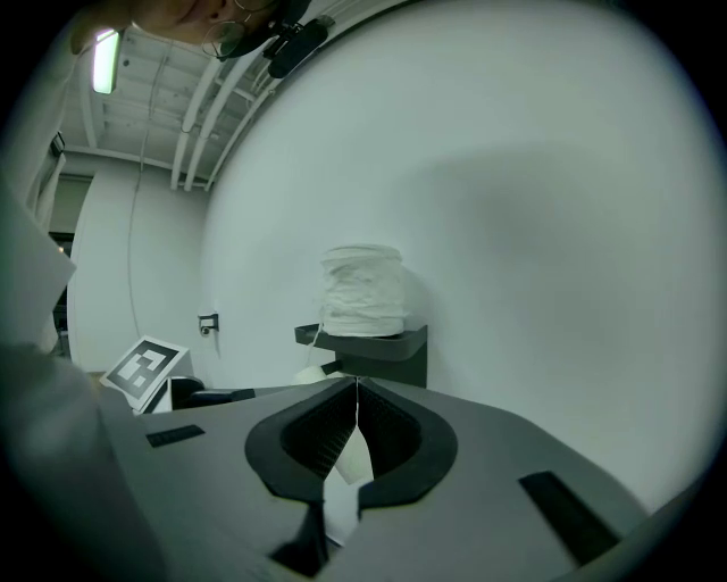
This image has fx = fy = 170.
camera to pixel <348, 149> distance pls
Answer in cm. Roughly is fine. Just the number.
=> 30
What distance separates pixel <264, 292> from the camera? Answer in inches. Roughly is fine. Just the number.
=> 18
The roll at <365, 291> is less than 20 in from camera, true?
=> Yes
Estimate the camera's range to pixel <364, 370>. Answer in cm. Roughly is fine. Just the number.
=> 26
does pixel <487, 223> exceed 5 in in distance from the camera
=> Yes
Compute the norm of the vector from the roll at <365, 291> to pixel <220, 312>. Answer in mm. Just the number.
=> 946
